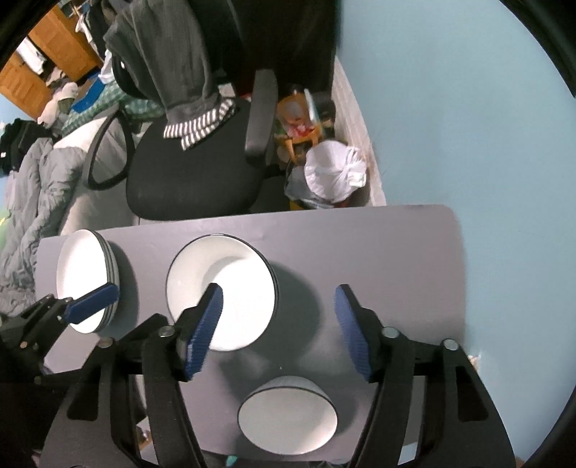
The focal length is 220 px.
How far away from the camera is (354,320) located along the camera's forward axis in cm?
8.7

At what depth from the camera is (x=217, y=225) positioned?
280mm

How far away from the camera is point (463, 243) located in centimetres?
23.2

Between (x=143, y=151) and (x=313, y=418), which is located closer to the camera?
(x=313, y=418)

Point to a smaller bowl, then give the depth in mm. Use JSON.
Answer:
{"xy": [288, 419], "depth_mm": 175}

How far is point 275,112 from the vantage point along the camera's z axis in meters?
0.376

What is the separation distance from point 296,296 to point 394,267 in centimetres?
12.5

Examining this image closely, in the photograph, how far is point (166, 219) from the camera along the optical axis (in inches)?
22.64

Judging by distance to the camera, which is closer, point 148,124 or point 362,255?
point 362,255

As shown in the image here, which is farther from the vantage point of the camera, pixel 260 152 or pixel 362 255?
pixel 260 152

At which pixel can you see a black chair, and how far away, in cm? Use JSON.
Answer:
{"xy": [194, 172], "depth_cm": 55.4}

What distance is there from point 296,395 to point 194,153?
60.5 centimetres

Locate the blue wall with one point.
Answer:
[468, 126]

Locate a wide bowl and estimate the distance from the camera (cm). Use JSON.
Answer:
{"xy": [230, 288], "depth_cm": 24.5}

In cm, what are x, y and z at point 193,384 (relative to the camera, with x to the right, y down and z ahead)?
(-12.0, 21.1, 24.0)

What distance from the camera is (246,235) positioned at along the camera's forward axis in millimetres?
273

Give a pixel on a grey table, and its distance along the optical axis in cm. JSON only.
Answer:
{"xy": [396, 252], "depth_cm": 24.6}

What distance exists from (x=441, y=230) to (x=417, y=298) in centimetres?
9.7

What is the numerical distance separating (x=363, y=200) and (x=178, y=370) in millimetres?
714

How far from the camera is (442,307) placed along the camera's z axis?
222 millimetres

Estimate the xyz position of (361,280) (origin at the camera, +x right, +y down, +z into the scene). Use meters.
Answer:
(0.096, 0.056, 0.245)

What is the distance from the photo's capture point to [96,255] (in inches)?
10.79

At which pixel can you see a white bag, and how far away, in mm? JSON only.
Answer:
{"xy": [334, 169], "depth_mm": 617}
